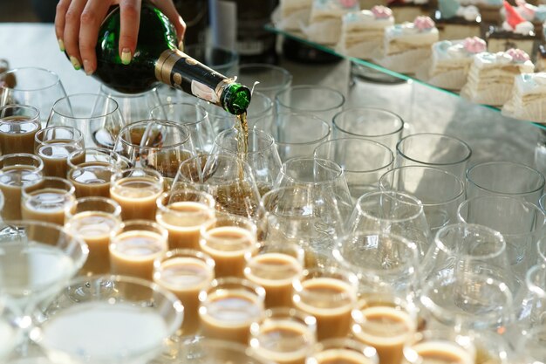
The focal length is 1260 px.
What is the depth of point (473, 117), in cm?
166.5
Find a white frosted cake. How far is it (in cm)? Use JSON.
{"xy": [495, 76], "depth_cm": 145.6}
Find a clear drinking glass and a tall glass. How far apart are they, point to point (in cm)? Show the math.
Clear drinking glass: at (509, 225), depth ≈ 129.1 cm
Tall glass: at (428, 191), depth ≈ 132.3 cm
Gap across the image ≈ 8.6 cm
Depth gap = 132.3 − 129.1 = 3.2 cm
Distance = √(gap across the image² + depth gap²) = √(8.6² + 3.2²) = 9.2 cm
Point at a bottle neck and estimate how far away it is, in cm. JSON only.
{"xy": [191, 76], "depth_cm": 127.4}
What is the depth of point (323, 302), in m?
1.04
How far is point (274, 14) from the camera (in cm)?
174.7
